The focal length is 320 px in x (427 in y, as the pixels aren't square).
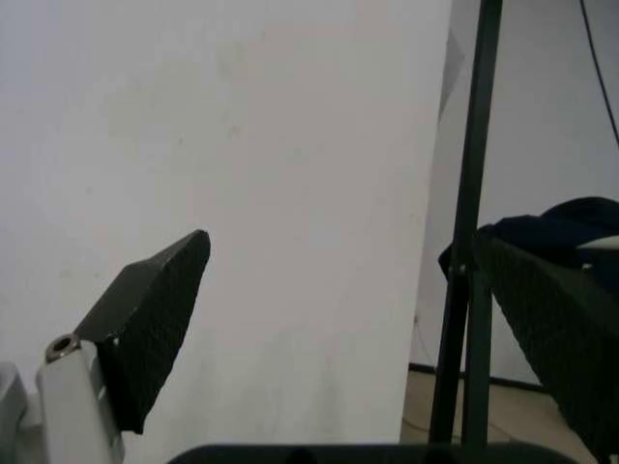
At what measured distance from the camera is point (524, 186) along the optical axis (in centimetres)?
211.8

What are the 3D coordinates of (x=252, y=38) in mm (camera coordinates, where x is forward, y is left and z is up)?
(258, 44, 121)

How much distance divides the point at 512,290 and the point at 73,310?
264 mm

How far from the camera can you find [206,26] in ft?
0.82

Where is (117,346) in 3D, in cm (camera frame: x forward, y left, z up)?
(6.6, 4.0, -1.8)

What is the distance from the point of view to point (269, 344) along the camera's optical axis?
25.5 cm

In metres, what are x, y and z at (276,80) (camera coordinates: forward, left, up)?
(0.262, 0.025, 0.096)

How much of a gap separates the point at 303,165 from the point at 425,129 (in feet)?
0.40

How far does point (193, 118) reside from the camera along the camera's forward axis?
0.806 feet

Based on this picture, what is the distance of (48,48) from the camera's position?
0.22 meters

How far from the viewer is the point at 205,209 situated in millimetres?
246

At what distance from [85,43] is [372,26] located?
9.13 inches

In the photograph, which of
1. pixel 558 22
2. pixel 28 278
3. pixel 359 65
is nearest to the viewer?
pixel 28 278

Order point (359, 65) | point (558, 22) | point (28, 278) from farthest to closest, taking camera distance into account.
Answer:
point (558, 22) → point (359, 65) → point (28, 278)

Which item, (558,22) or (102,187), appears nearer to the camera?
(102,187)

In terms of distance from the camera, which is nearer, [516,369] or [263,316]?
[263,316]

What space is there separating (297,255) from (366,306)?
0.07 m

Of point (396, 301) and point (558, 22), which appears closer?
point (396, 301)

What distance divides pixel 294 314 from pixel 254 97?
0.14 metres

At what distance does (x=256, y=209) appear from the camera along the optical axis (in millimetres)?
256

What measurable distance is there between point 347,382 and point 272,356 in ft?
0.23

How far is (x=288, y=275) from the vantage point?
26.1 cm

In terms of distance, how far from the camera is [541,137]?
6.969ft
